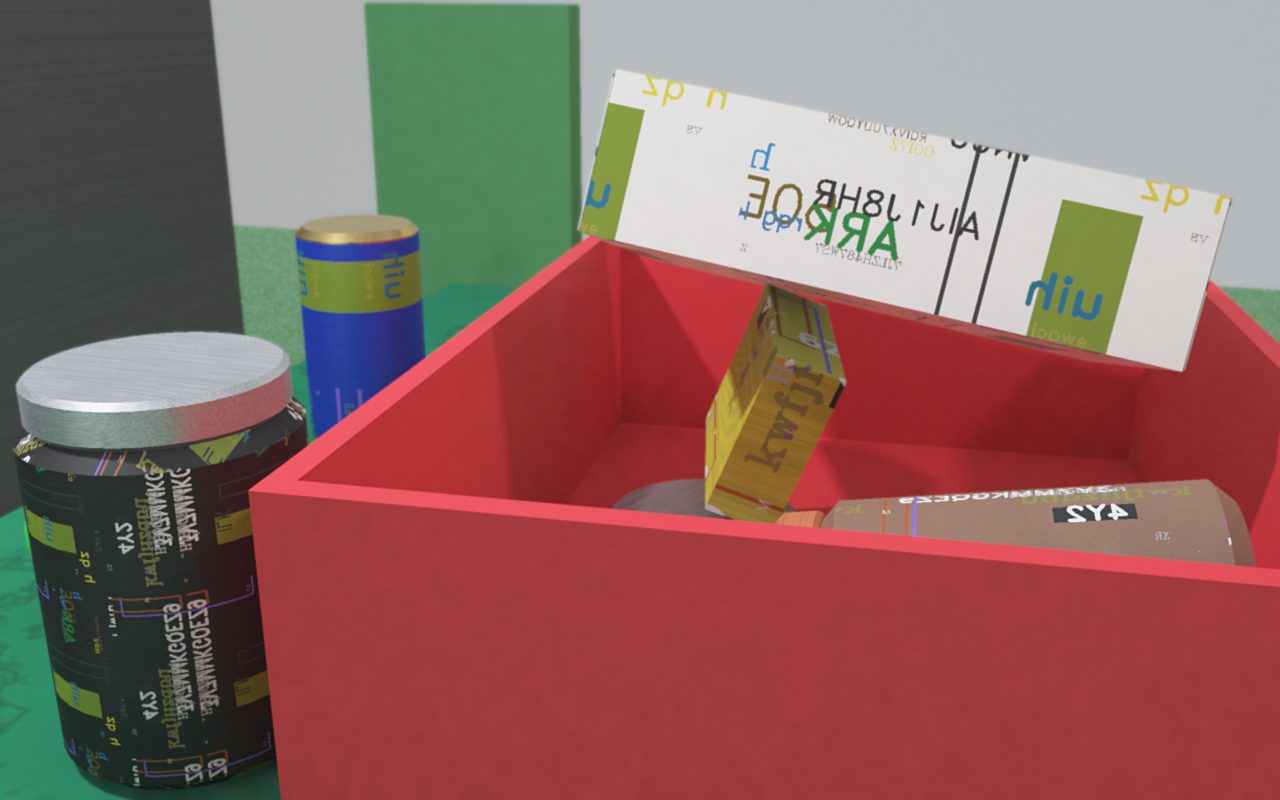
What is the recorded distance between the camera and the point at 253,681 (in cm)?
37.7

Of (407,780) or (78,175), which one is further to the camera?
(78,175)

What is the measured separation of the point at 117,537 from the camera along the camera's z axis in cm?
34.8

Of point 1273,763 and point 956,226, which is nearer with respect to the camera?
point 1273,763

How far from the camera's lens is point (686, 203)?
42.4 centimetres

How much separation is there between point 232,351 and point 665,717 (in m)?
0.190

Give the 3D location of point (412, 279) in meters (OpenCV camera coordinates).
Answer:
(-0.124, -0.066, 0.654)

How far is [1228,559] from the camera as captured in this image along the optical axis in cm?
32.2

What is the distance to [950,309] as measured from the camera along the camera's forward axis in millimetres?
410

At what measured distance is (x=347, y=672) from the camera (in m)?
0.319

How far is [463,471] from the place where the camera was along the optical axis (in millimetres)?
442

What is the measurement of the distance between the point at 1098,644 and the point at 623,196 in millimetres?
229

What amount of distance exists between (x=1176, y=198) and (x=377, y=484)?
274 mm

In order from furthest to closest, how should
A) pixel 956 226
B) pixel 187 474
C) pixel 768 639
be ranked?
pixel 956 226
pixel 187 474
pixel 768 639

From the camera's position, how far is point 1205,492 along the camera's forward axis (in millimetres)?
340

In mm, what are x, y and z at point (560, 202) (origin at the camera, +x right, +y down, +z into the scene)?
(-165, -409, 2487)

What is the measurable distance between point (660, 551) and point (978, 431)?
0.417 metres
